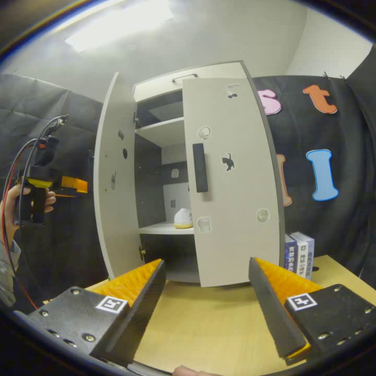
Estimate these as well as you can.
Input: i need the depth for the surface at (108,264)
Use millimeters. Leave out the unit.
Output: 377
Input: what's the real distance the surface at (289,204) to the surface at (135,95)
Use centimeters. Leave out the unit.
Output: 98.1
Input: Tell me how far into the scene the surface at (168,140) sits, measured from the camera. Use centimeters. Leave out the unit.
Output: 82.2
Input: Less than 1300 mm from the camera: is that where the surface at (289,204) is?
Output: Yes
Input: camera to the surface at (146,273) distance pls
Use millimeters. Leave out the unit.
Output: 116
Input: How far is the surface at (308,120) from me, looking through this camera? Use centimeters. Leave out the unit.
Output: 70.1
